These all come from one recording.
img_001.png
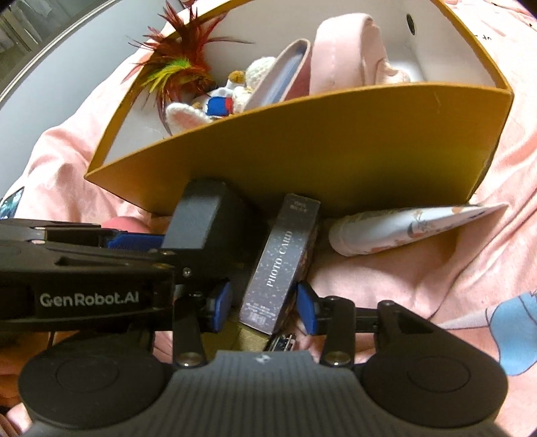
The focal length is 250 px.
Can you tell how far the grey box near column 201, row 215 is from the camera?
5.7 inches.
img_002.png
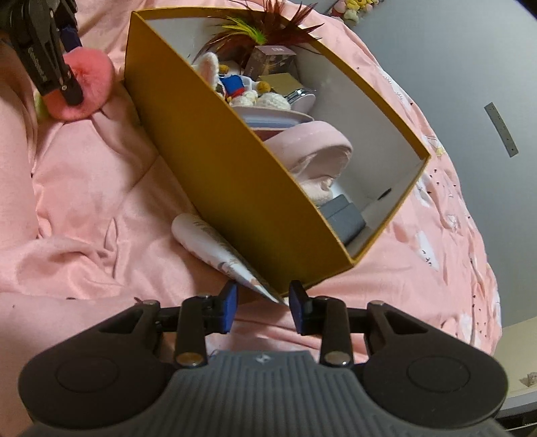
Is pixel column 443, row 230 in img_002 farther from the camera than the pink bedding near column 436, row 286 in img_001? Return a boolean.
True
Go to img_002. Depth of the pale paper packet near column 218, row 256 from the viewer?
6.5 inches.
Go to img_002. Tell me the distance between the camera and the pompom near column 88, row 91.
6.5 inches.
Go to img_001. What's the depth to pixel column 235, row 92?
7.8 inches.
